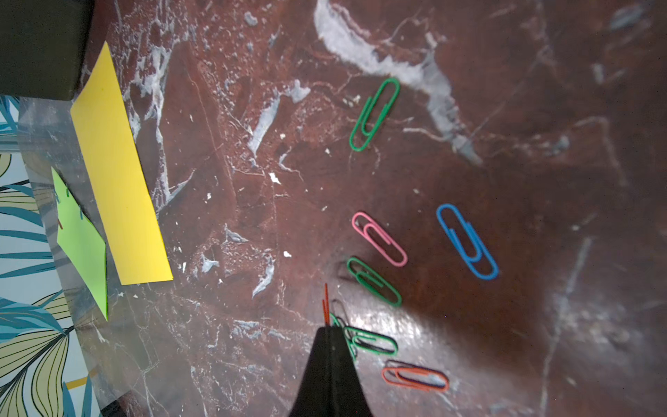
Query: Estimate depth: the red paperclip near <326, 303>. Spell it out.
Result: twelve centimetres
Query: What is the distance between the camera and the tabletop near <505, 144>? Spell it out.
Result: seven centimetres
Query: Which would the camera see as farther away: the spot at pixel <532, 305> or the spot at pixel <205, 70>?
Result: the spot at pixel <205, 70>
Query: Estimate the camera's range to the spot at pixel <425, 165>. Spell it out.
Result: nine centimetres
